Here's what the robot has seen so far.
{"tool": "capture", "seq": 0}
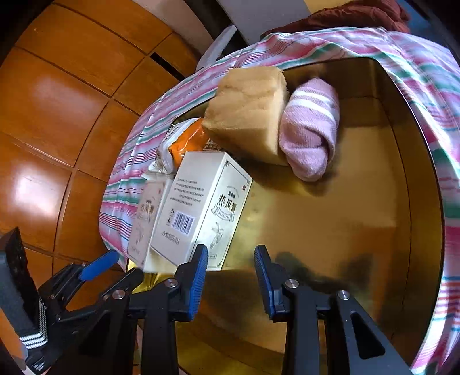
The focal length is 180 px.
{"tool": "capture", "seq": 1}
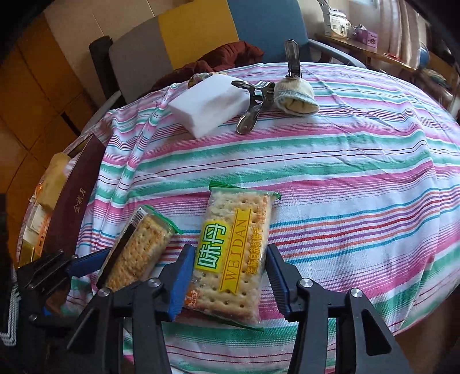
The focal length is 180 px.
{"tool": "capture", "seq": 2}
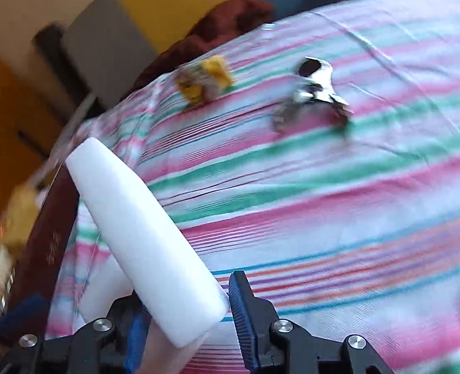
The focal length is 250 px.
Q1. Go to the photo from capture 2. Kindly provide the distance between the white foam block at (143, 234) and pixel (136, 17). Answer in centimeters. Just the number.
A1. 102.7

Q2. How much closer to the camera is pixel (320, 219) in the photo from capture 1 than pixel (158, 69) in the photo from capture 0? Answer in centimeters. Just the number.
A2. 64.4

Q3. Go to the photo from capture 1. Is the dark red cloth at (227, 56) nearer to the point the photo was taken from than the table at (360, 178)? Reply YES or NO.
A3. NO.

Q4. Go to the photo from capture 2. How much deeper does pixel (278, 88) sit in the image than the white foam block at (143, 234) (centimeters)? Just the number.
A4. 16.1

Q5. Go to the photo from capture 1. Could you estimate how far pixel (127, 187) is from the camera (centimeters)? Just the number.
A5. 20.4

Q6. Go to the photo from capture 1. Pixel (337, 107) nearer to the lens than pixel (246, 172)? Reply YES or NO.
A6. NO.

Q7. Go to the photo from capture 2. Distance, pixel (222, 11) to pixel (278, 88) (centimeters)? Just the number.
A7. 54.1

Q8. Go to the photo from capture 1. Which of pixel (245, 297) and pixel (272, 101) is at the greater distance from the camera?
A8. pixel (272, 101)

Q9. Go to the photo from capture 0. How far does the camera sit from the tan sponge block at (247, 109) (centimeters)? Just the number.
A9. 11.1

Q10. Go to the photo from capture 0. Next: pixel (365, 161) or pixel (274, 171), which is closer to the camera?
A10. pixel (365, 161)

